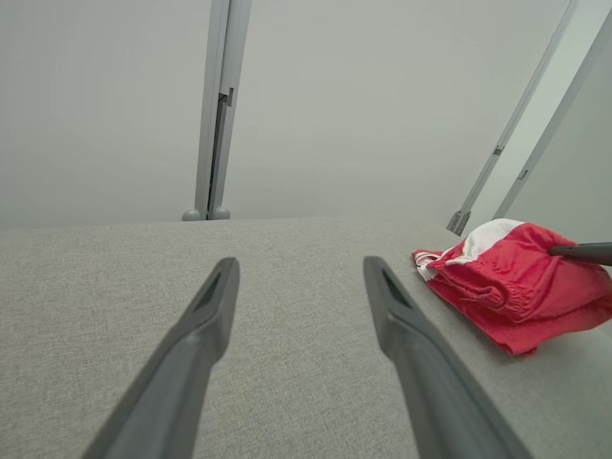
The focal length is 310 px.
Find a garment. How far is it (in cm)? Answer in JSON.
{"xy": [531, 295], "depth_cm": 31.0}
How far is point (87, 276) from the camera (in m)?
0.272
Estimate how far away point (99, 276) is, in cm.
27.5
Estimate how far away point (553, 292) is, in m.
0.316
